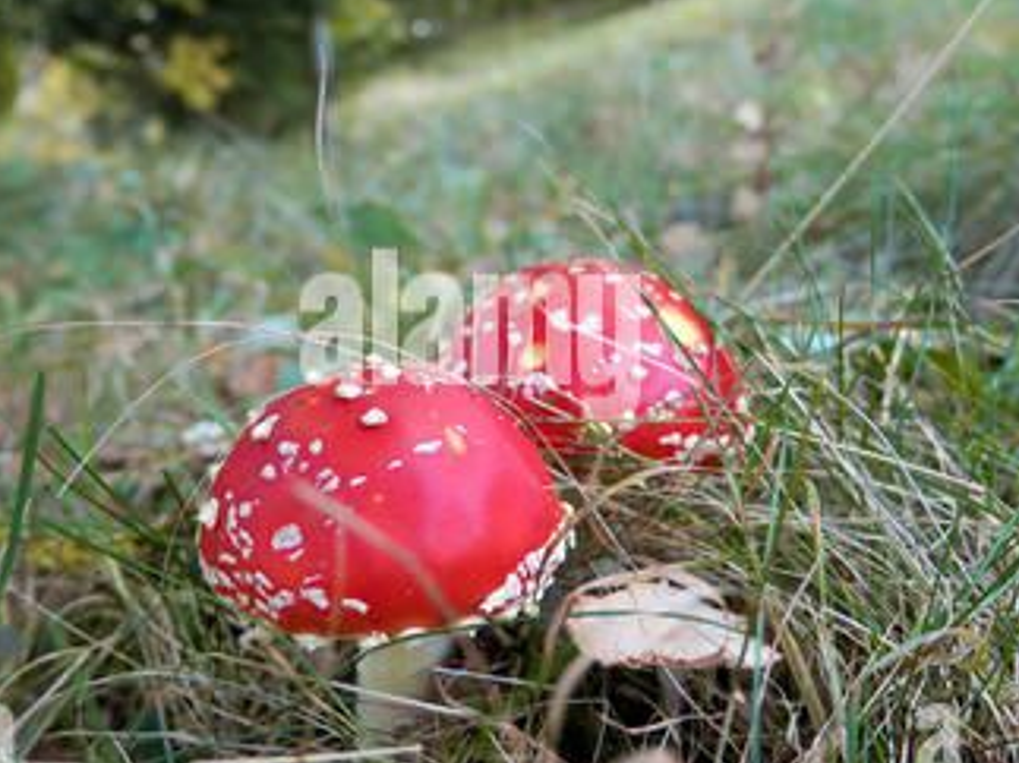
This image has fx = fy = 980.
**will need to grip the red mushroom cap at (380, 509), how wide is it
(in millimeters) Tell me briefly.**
Maybe 82 millimetres.

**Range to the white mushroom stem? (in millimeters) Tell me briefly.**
Approximately 274 millimetres.

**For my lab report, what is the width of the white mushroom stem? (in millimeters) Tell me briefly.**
21 millimetres or so.

